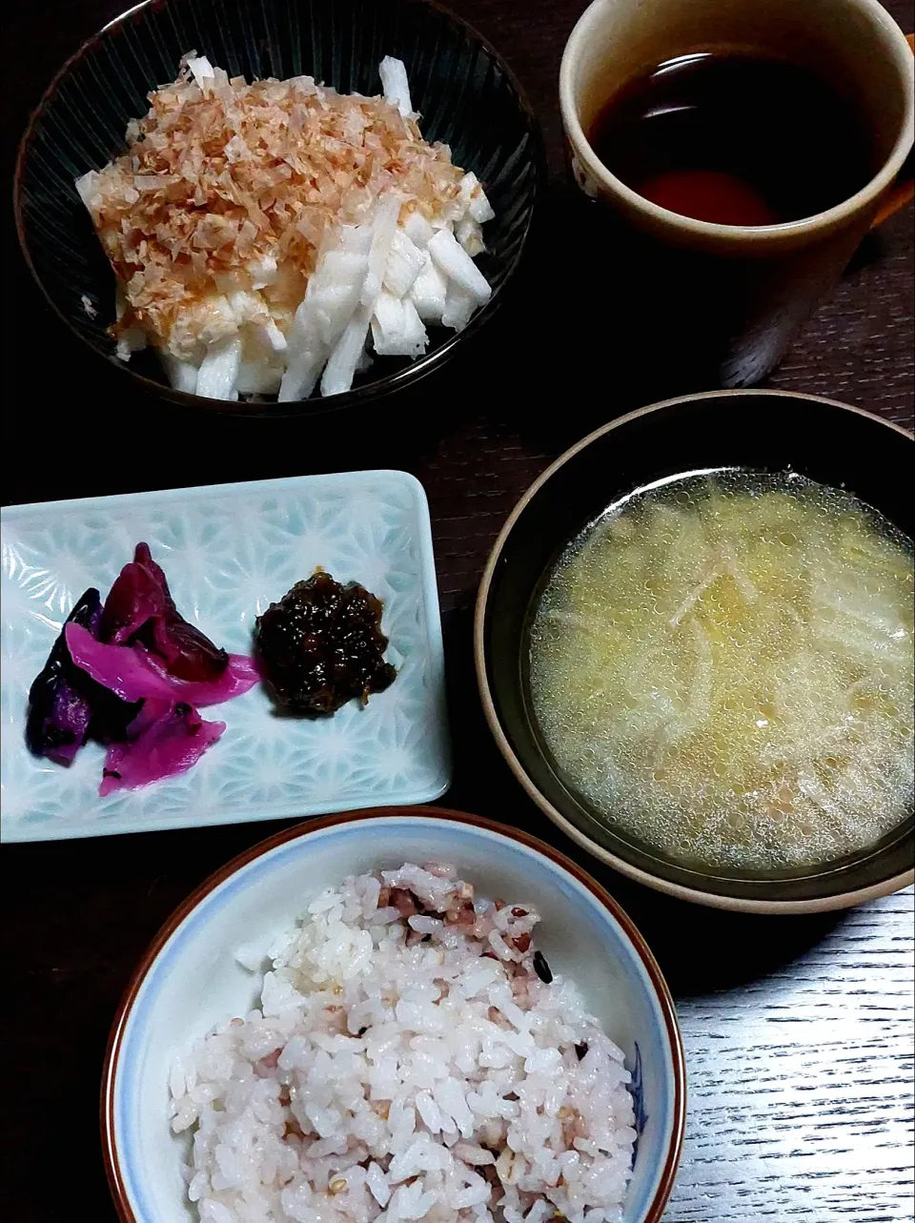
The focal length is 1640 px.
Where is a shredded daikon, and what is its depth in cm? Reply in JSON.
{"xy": [285, 233], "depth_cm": 38.1}
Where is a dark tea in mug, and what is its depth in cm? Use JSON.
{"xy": [734, 138], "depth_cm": 37.4}
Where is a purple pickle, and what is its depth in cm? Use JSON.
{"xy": [154, 674], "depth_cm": 38.4}
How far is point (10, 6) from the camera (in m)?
0.44
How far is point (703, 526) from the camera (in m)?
0.38
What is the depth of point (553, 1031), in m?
0.35
